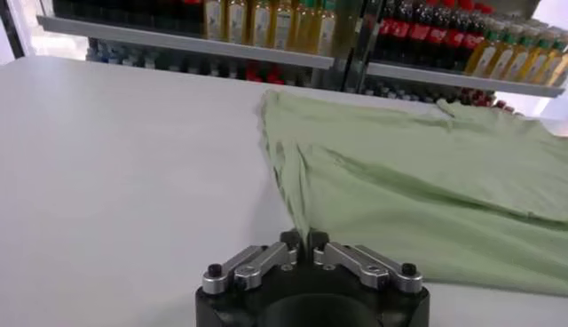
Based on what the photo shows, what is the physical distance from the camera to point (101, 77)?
0.40 m

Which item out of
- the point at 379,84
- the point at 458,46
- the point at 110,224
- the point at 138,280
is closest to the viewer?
the point at 138,280

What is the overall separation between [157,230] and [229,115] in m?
0.20

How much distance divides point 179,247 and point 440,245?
0.720ft

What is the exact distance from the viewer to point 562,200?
0.32m

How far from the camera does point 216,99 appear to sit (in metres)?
0.40

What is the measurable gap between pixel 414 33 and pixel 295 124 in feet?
2.81

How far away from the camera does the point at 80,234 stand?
20.2cm

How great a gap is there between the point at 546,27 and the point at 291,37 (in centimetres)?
102.2

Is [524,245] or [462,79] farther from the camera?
[462,79]

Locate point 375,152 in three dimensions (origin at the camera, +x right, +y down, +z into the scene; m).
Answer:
(0.104, -0.018, 0.332)

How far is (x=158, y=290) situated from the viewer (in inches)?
7.11

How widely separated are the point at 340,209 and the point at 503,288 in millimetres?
155

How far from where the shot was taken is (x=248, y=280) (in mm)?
159

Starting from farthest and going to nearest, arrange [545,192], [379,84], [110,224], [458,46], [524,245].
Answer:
[379,84], [458,46], [545,192], [524,245], [110,224]

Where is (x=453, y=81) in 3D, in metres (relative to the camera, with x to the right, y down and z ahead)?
(0.634, -0.325, 1.089)

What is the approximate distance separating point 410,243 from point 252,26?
86.5 centimetres

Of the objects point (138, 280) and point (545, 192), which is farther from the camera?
point (545, 192)

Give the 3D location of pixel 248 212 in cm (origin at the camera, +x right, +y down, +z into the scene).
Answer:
(-3.0, 3.7, 24.7)

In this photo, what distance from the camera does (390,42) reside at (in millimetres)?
1009

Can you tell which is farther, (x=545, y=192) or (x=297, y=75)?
(x=297, y=75)

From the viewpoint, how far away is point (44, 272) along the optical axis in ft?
0.58

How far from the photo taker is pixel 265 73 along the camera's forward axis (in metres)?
1.12
